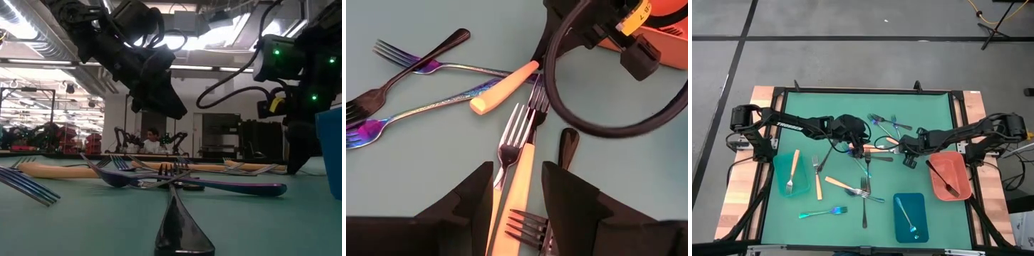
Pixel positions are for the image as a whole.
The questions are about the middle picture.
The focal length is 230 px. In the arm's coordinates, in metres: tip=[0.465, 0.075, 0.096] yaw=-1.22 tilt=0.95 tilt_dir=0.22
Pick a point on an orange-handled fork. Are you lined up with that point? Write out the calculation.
Orange-handled fork: pixel (503, 87)
Going straight down, the gripper lands at: (487, 218)
Gap right in the image ≈ 0.011 m
Gap up in the image ≈ 0.126 m
Image right, in the arm's axes = (cos(yaw), sin(yaw)) = (cos(-1.22), sin(-1.22)) = (0.344, -0.939)
Image up, in the arm's axes = (-sin(yaw), cos(yaw)) = (0.939, 0.344)
Move = gap right * image right + gap up * image up = 0.011 * (0.344, -0.939) + 0.126 * (0.939, 0.344) = (0.122, 0.033) m
Goal = tip + move = (0.465, 0.075) + (0.122, 0.033) = (0.587, 0.108) m
Distance to move = sqrt(0.122^2 + 0.033^2) = 0.126 m
Lined up (within 0.02 m)? 0.126 >= 0.02, so no
